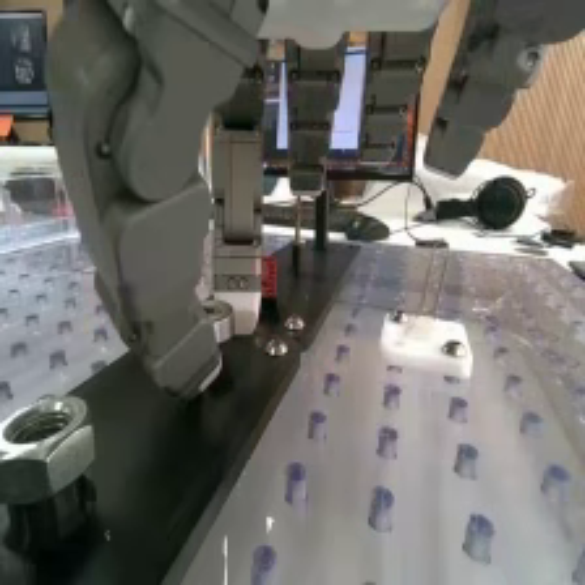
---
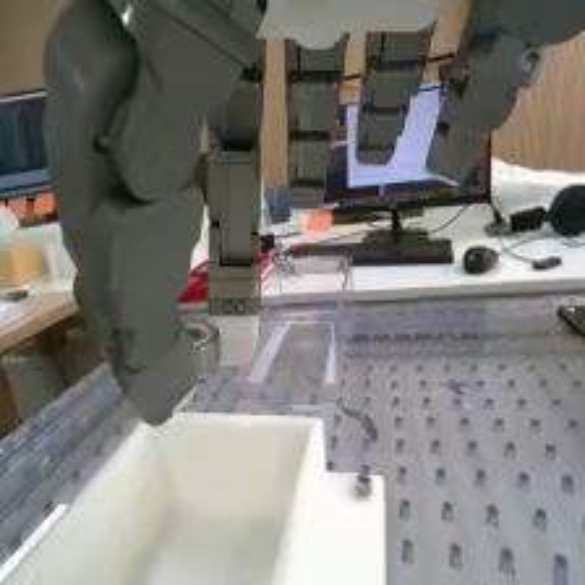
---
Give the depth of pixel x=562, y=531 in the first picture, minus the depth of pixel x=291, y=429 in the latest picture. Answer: -3.8 inches
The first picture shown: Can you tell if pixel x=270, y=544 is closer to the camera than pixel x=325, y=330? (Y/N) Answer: Y
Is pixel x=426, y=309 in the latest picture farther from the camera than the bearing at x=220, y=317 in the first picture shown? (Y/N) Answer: Y
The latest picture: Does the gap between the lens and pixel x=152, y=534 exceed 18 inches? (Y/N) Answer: N
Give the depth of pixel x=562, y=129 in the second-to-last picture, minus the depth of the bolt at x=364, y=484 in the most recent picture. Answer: 71.4 inches
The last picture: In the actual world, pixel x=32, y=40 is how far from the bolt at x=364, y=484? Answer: 149.9 inches
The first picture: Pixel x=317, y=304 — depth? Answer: 7.9 inches
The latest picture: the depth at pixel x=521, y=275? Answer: 28.7 inches
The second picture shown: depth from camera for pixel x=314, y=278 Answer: 18.7 inches
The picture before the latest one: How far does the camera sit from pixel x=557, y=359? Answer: 6.6 inches
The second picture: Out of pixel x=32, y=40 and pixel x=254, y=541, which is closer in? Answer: pixel x=254, y=541
